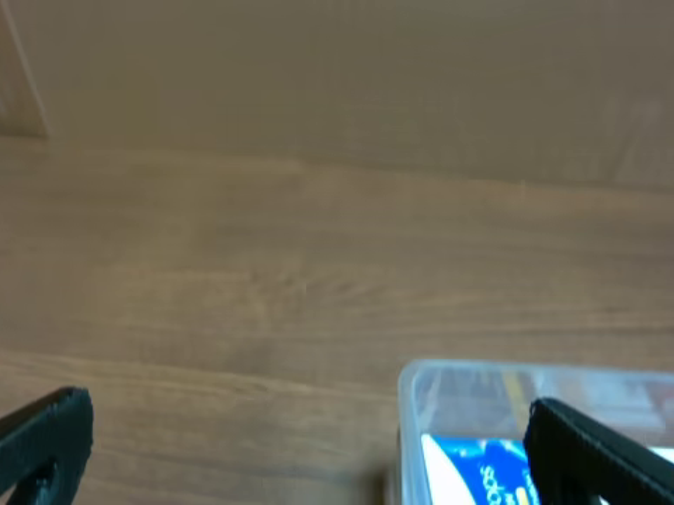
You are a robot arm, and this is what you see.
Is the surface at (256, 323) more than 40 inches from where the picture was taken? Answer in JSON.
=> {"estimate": false}
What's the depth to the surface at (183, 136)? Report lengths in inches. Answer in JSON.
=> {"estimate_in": 25.1}
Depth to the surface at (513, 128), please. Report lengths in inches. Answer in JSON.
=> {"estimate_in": 24.5}
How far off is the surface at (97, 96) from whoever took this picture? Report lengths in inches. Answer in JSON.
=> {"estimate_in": 23.7}
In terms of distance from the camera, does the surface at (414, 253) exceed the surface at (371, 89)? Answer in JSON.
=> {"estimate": false}
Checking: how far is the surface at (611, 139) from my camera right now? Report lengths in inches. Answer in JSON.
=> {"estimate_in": 24.8}
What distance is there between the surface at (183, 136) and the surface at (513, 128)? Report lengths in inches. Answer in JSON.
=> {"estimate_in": 17.8}
